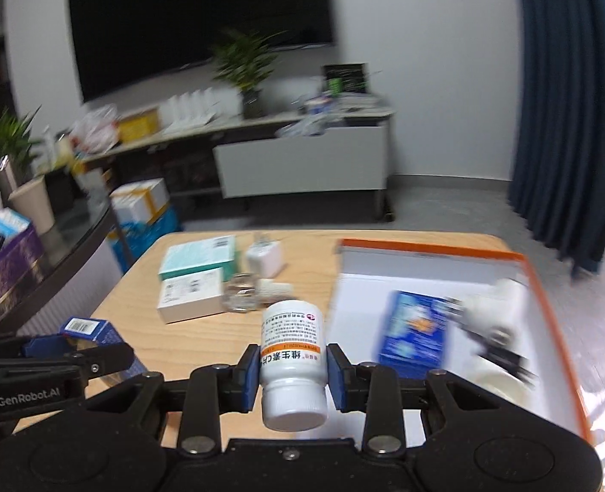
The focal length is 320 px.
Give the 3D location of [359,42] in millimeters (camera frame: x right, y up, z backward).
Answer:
(264, 937, -1225)

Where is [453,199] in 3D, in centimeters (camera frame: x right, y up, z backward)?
(75.8, 24.5, -145.8)

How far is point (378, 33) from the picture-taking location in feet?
3.898

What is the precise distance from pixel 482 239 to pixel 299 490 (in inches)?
19.29

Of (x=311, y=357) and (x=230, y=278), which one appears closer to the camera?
(x=311, y=357)

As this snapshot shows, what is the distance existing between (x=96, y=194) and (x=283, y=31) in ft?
3.455

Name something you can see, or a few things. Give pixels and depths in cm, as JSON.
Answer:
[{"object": "orange-rimmed white tray", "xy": [430, 250], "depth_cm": 34.8}, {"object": "blue box", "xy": [413, 327], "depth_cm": 26.2}, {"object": "white pill bottle", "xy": [292, 360], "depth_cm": 11.9}]

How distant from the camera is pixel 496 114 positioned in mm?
1295

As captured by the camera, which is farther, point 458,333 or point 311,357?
point 458,333

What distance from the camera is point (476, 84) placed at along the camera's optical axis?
123.2 centimetres

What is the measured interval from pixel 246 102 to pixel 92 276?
38.08 inches

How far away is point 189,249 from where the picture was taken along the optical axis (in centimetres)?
42.4

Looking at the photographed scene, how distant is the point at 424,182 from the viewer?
1.579m

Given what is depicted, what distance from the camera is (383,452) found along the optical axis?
0.169 feet

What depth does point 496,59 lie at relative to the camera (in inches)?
44.49

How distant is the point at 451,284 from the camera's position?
349 mm

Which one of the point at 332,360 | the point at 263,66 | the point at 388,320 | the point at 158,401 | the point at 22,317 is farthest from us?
the point at 263,66

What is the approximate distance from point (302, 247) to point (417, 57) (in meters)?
1.289
